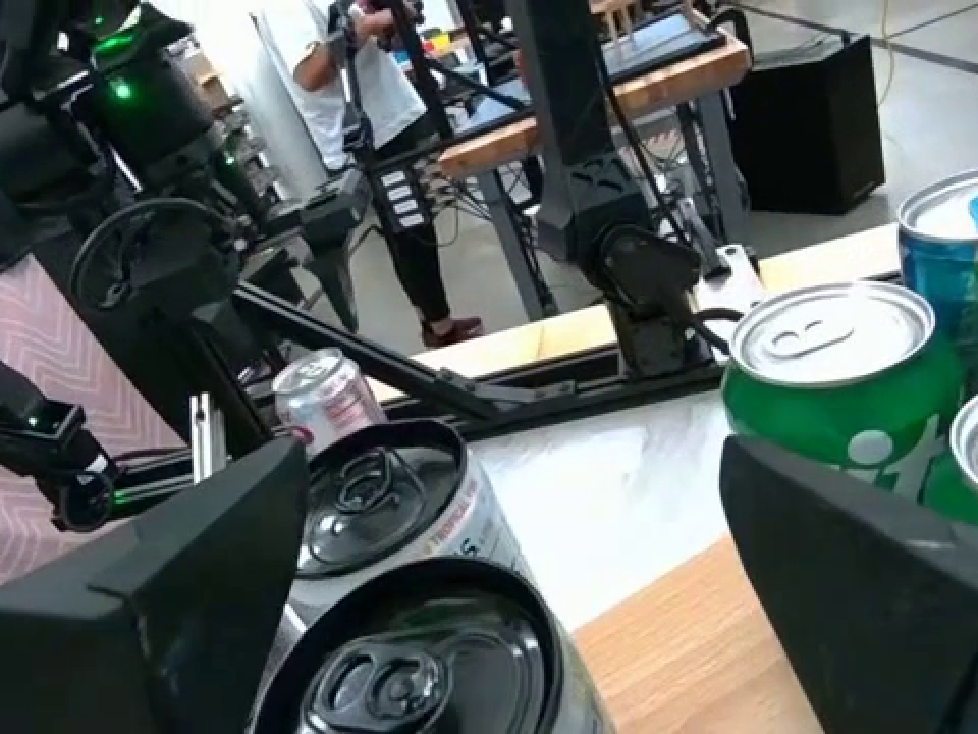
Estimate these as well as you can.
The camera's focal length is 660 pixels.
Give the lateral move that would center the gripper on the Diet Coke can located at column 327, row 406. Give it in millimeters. left: 97 millimeters
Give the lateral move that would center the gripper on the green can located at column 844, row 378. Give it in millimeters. right: 90 millimeters
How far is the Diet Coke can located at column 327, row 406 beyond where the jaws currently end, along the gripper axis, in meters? about 0.312 meters
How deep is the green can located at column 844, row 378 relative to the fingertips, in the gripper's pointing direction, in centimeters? about 6.1 centimeters
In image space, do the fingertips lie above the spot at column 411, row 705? yes
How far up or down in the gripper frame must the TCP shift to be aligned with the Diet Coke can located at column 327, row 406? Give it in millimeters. down: 126 millimeters
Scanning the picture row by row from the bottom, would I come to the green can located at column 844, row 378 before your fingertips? no
